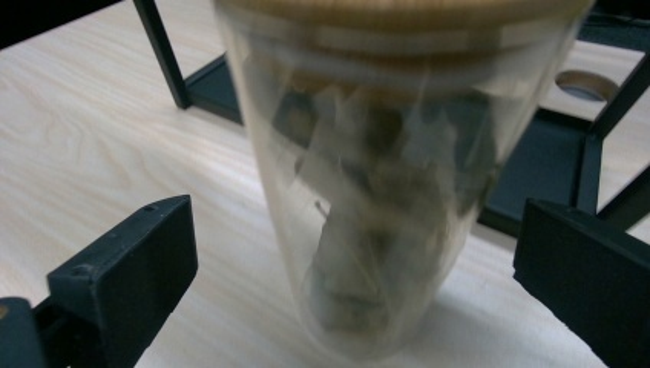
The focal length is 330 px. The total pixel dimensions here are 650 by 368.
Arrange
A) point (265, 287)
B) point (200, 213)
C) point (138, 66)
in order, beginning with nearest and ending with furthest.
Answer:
point (265, 287) → point (200, 213) → point (138, 66)

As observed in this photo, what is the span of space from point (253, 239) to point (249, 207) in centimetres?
2.5

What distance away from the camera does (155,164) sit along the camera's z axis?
0.242 m

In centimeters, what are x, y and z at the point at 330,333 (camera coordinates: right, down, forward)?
(0.3, 7.0, 15.5)

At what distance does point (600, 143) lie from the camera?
0.680 feet

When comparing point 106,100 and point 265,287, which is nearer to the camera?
point 265,287

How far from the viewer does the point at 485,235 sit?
0.637 feet

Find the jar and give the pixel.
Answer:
(376,190)

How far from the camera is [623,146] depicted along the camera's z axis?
236 mm

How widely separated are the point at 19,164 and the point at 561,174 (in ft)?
1.231

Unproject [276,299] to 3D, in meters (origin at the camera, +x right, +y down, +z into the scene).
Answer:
(-0.025, 0.061, 0.174)

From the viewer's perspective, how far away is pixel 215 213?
0.693ft

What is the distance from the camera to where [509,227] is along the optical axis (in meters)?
0.186

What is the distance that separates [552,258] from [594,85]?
0.981 ft

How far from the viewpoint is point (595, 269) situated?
6.8cm

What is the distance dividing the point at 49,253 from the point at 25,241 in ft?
0.071

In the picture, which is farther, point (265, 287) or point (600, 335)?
point (265, 287)

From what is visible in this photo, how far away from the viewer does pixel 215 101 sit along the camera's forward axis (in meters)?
0.266
